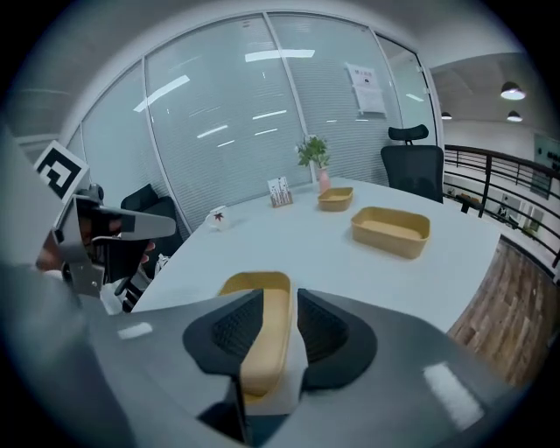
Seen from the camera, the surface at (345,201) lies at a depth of 16.0 inches.
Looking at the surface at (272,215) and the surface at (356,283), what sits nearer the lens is the surface at (356,283).
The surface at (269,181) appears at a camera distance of 24.5 inches.
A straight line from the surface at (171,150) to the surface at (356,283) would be 49.6 inches long.
